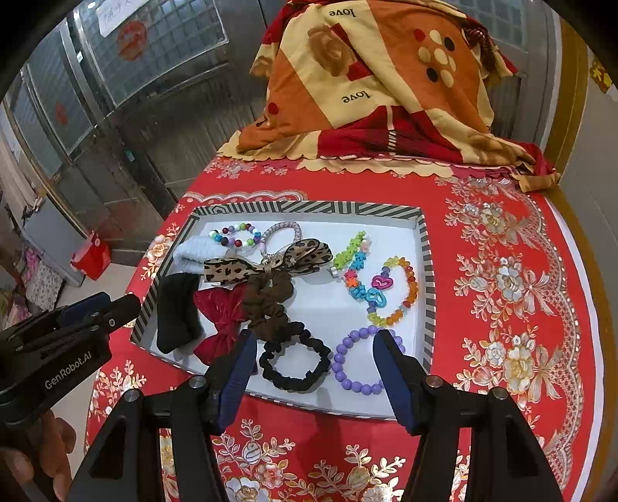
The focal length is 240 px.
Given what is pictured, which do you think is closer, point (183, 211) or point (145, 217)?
point (183, 211)

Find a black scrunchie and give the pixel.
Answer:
[295, 363]

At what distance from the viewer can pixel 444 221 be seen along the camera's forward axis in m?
0.287

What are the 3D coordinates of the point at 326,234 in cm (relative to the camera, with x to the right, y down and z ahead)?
(1.9, -4.9, 29.8)

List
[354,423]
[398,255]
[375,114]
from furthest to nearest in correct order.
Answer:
[375,114], [398,255], [354,423]

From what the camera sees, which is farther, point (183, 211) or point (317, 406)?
point (183, 211)

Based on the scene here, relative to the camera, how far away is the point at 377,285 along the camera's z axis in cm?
24.5

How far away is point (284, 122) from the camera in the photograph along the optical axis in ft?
1.401

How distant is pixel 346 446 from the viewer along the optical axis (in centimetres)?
17.1

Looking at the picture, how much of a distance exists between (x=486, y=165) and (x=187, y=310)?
55.1 centimetres

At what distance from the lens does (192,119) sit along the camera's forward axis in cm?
65.0

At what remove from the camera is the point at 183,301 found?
259 millimetres

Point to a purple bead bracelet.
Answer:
(357,359)

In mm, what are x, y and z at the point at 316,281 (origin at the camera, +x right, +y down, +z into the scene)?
(6, 9, 265)

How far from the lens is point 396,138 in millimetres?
366

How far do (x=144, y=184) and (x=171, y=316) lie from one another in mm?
1098

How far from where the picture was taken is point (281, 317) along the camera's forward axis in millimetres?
235

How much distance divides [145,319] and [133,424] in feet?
0.859

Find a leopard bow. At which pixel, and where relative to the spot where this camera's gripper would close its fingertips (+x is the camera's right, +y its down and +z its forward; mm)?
(300, 255), offset (-13, -55, 118)

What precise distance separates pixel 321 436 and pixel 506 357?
20.6 cm
